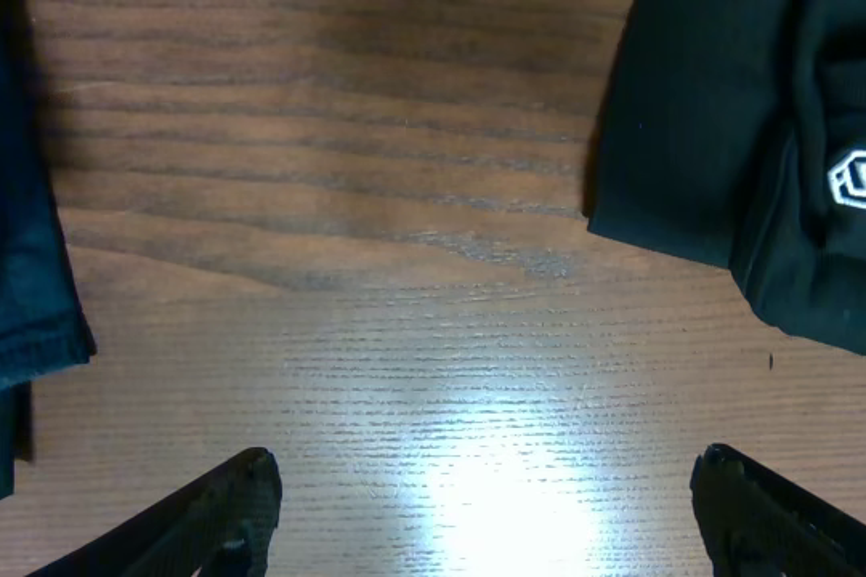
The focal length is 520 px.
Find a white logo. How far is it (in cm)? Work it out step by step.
Pixel: (863, 177)
Opposite edges: (865, 151), (865, 209)
Span in pixels = 209 - 151 = 58 px
Physical span ≈ 1.7 cm
Distance = focal length · physical span / span in pixels = 520 · 1.7 / 58 = 15.2 cm
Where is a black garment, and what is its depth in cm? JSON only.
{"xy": [767, 87], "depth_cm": 17.3}
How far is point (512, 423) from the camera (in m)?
0.198
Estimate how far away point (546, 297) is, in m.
0.189
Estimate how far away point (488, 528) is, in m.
0.206
